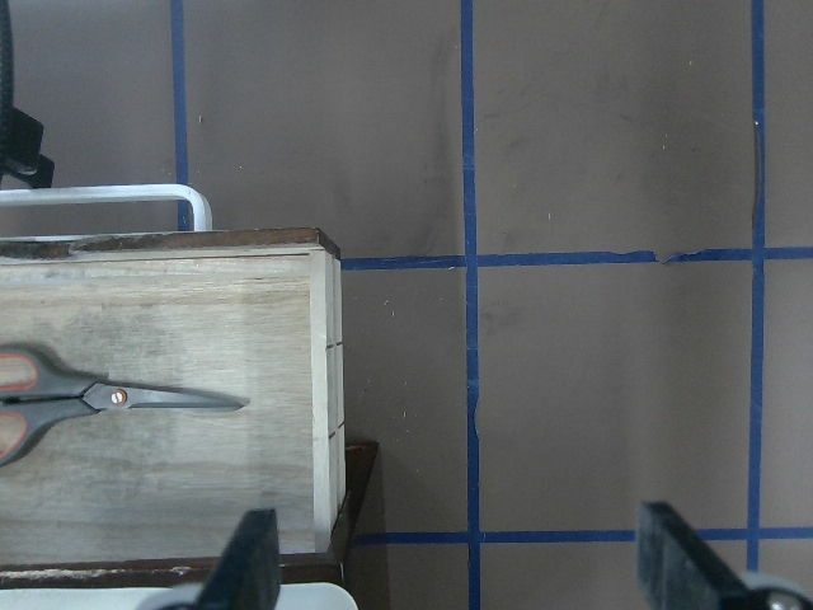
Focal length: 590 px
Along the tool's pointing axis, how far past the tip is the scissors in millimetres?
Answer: about 218 millimetres
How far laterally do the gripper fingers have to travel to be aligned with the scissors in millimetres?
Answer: left 252 millimetres
